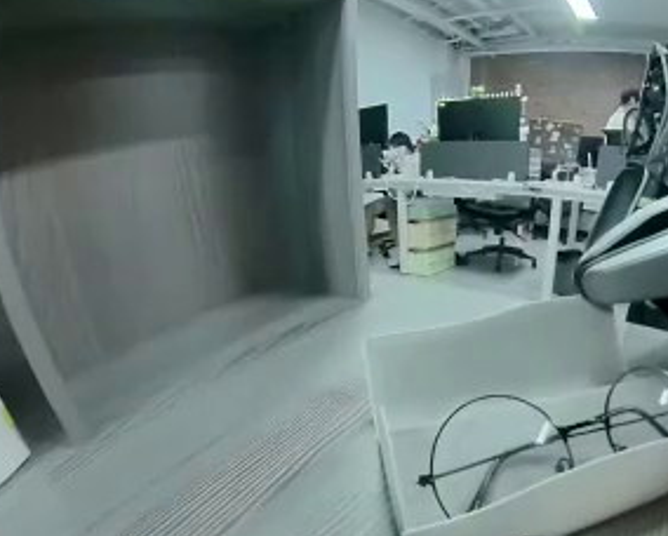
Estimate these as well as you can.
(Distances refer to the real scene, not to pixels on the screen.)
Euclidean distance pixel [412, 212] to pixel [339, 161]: 2.66 m
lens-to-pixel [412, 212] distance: 2.90 m
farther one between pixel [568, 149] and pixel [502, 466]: Pixel [568, 149]
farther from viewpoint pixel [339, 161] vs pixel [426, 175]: Pixel [426, 175]
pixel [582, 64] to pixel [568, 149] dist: 2.76 m
